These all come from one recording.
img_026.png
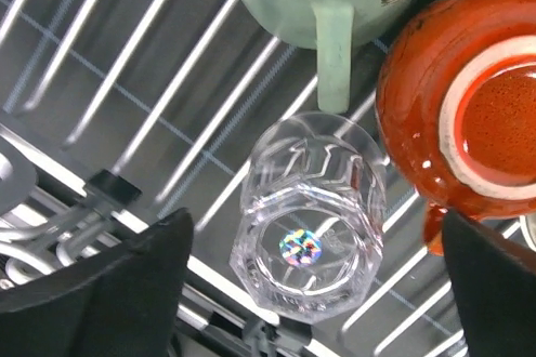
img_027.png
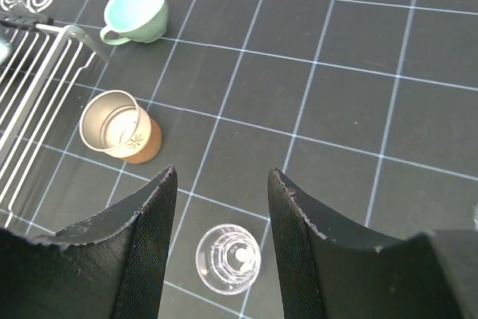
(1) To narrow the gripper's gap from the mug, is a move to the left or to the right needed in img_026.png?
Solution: right
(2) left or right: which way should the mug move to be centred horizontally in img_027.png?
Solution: right
